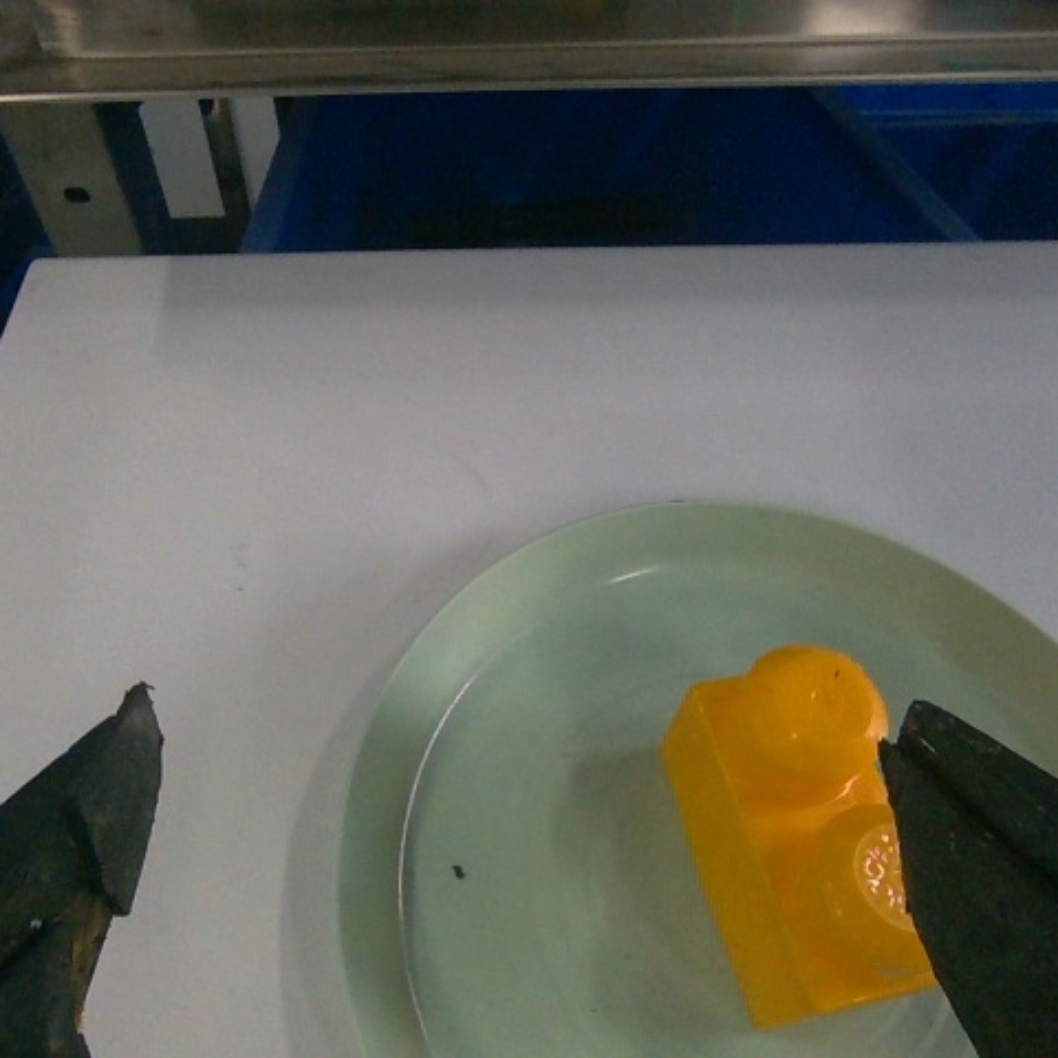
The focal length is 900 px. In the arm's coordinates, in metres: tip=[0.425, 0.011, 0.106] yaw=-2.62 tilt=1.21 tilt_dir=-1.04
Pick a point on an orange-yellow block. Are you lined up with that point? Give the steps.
Orange-yellow block: pixel (796, 838)
Where the gripper would land if lowered straight down: (508, 999)
Error right in the picture ~ 0.052 m
Error up in the picture ~ 0.015 m
Picture right, in the arm's axes = (cos(yaw), sin(yaw)) = (cos(-2.62), sin(-2.62)) = (-0.867, -0.498)
Picture up, in the arm's axes = (-sin(yaw), cos(yaw)) = (0.498, -0.867)
Move = error right * picture right + error up * picture up = 0.052 * (-0.867, -0.498) + 0.015 * (0.498, -0.867) = (-0.038, -0.039) m
Goal = tip + move = (0.425, 0.011) + (-0.038, -0.039) = (0.387, -0.028) m
Length of the move = sqrt((-0.038)**2 + (-0.039)**2) = 0.054 m
Lined up (within 0.02 m)? 0.054 >= 0.02, so no
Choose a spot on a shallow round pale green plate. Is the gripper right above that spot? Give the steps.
Shallow round pale green plate: pixel (532, 728)
Where the gripper would land if lowered straight down: (508, 999)
Error right in the picture ~ 0.010 m
Error up in the picture ~ 0.060 m
Picture right, in the arm's axes = (cos(yaw), sin(yaw)) = (cos(-2.62), sin(-2.62)) = (-0.867, -0.498)
Picture up, in the arm's axes = (-sin(yaw), cos(yaw)) = (0.498, -0.867)
Move = error right * picture right + error up * picture up = 0.010 * (-0.867, -0.498) + 0.060 * (0.498, -0.867) = (0.021, -0.057) m
Goal = tip + move = (0.425, 0.011) + (0.021, -0.057) = (0.446, -0.046) m
Length of the move = sqrt(0.021**2 + (-0.057)**2) = 0.061 m
Lined up (within 0.02 m)? 0.061 >= 0.02, so no
